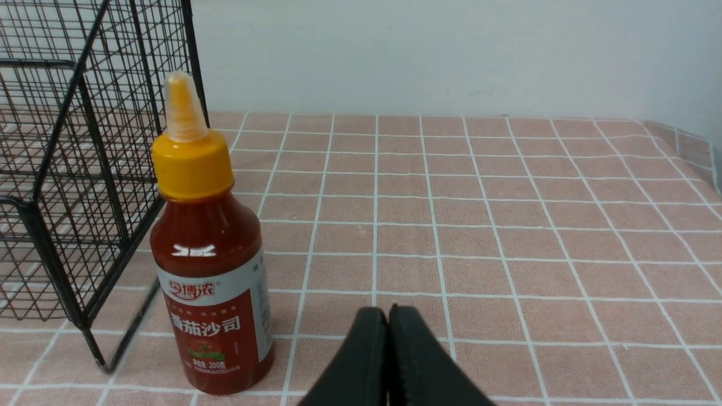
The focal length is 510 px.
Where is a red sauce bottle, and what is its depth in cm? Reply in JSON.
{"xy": [210, 265], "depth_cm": 22.6}
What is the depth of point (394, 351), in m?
0.095
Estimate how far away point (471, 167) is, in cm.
49.8
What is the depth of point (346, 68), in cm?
56.3
